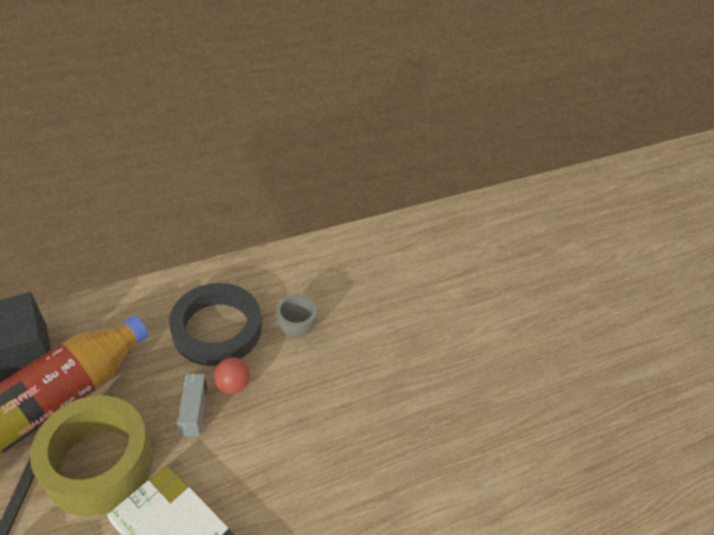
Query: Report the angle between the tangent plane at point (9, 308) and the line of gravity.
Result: 90°
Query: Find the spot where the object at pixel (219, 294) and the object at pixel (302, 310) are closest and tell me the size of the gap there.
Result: 1.8 cm
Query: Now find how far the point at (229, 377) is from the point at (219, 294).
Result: 13.3 cm
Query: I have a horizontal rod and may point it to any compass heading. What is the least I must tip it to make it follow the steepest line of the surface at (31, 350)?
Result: 90°
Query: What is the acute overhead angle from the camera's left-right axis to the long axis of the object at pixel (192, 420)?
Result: 89°
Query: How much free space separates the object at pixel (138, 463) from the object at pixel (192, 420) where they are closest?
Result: 3.0 cm
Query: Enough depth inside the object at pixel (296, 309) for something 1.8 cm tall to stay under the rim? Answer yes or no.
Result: Yes
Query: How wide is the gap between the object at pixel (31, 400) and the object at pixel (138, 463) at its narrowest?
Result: 1.2 cm
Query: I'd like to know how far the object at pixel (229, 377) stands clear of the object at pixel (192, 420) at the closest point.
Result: 0.9 cm
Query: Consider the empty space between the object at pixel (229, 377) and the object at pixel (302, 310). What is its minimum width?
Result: 6.5 cm
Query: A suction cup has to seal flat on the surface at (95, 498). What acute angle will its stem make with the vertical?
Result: 89°
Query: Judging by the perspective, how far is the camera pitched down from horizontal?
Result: 47°
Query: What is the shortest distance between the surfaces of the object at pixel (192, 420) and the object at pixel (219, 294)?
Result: 2.8 cm
